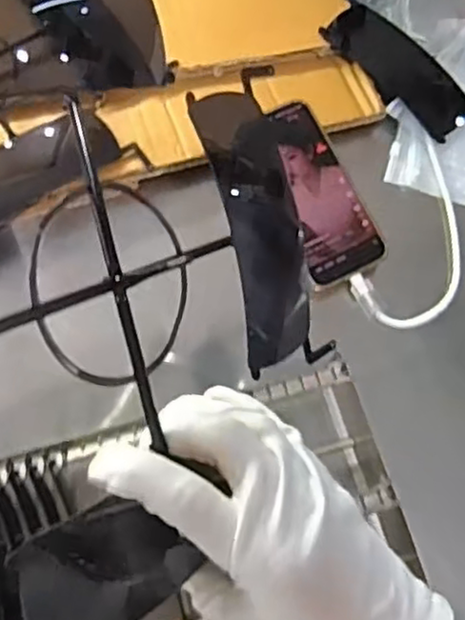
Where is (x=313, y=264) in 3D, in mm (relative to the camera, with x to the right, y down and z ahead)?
(65, -39, 577)

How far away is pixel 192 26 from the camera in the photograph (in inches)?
24.71

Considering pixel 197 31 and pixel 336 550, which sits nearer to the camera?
pixel 336 550

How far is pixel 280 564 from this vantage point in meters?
0.278

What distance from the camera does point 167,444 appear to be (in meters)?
0.310

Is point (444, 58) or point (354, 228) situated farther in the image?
point (444, 58)

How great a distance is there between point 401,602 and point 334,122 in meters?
0.436

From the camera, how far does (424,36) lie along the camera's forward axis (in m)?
0.677

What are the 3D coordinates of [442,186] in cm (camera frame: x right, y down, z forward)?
(18.7, -11.3, 63.3)

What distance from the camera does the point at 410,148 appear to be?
0.642m

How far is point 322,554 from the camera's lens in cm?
28.5

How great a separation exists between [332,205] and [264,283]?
0.159m

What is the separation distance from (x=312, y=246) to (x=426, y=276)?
0.105m

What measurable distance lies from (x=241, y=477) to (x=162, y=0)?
495mm

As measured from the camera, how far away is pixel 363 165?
2.115 ft

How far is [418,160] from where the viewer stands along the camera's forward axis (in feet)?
2.102

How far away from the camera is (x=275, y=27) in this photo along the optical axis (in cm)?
64.2

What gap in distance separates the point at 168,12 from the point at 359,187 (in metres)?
0.242

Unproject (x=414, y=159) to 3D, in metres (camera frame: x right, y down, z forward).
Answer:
(0.166, -0.139, 0.640)

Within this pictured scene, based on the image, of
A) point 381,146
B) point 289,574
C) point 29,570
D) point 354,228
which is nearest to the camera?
point 289,574

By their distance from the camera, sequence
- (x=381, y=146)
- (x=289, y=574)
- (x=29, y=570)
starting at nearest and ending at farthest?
(x=289, y=574) → (x=29, y=570) → (x=381, y=146)

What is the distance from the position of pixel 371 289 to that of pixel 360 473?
147 millimetres

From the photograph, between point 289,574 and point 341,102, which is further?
point 341,102
